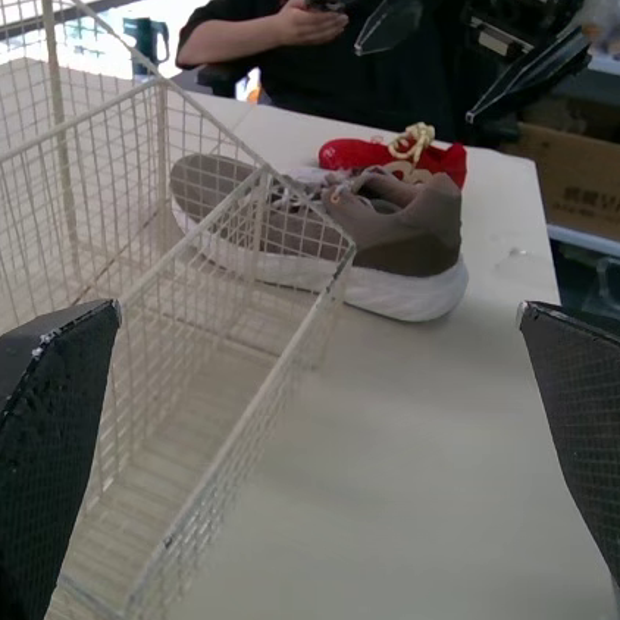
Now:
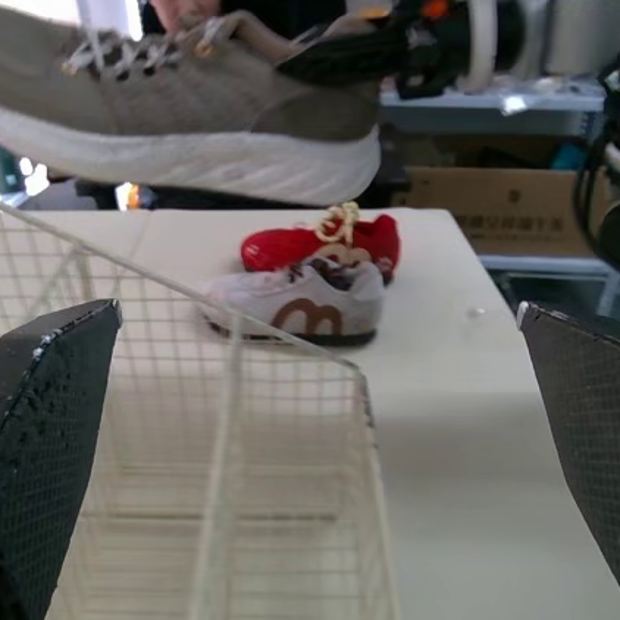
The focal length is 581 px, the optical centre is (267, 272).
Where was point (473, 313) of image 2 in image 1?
[515, 252]
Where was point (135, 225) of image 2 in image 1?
[241, 111]
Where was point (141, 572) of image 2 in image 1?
[158, 354]
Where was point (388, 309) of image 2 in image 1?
hidden
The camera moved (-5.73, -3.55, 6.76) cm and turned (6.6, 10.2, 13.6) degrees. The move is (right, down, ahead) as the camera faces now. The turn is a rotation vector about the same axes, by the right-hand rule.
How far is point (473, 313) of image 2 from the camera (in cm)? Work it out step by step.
In image 1: (515, 252)
Lens distortion: small
Corrected for the turn = (515, 252) rotated by (-6.6, -10.2, -13.6) degrees = (397, 275)
Shift in x = 397 - 473 = -76 px
Pixels from centre = 397 - 267 = 130 px
Depth = (focal length × move right - pixels from centre × move ahead) / shift = (581 × (-5.73) - 130 × 6.76) / (-76) = (-3329.13 - 878.8) / (-76) = -4207.93 / (-76) = 55.4 cm
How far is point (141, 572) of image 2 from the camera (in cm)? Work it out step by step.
In image 1: (158, 354)
Lens distortion: small
Corrected for the turn = (158, 354) rotated by (-6.6, -10.2, -13.6) degrees = (75, 467)
Shift in y = 467 - 572 = -105 px
Pixels from centre = 467 - 272 = 195 px
Depth = (focal length × move down - pixels from centre × move ahead) / shift = (581 × (-3.55) - 195 × 6.76) / (-105) = (-2062.55 - 1318.2) / (-105) = -3380.75 / (-105) = 32.2 cm
